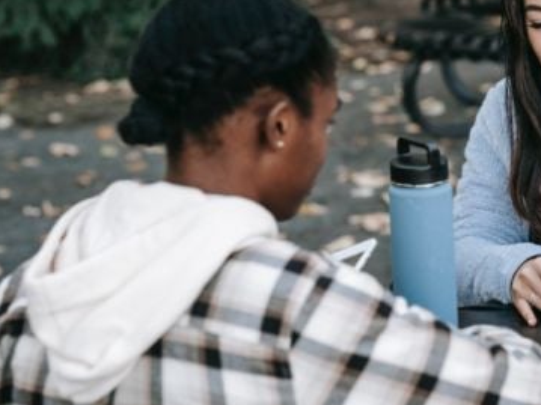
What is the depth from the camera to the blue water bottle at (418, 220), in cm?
206.2
